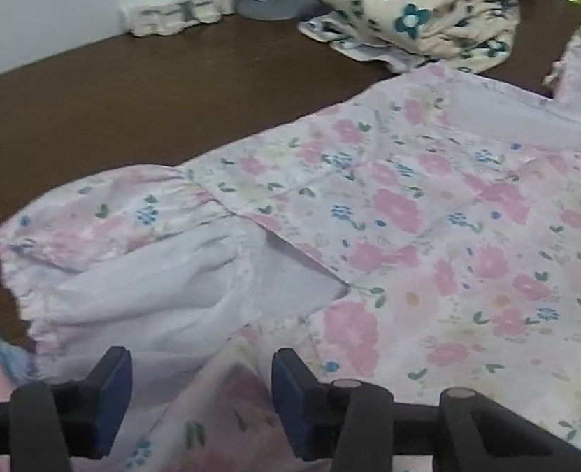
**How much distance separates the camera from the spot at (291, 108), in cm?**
34.5

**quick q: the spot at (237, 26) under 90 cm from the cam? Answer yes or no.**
yes

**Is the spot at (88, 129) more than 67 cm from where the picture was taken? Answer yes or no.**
no

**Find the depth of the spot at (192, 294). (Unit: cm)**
20.8

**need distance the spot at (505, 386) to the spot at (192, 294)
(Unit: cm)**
12.7

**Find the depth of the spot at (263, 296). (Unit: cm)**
21.1

